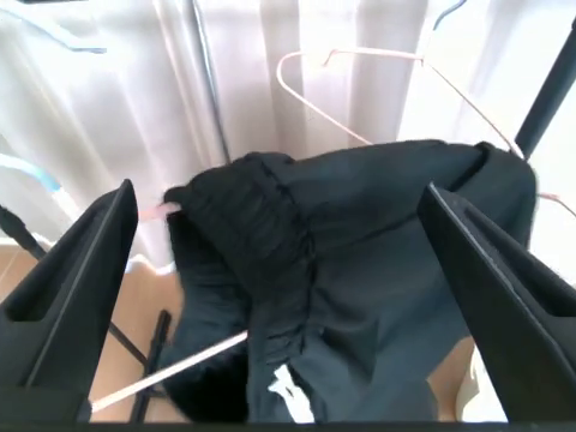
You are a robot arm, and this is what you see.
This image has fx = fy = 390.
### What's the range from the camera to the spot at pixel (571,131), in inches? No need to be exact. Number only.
34

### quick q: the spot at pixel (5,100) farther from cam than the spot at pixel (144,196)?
no

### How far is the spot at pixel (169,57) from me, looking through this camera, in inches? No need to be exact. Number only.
30

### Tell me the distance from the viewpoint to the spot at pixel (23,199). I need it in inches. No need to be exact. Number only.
44

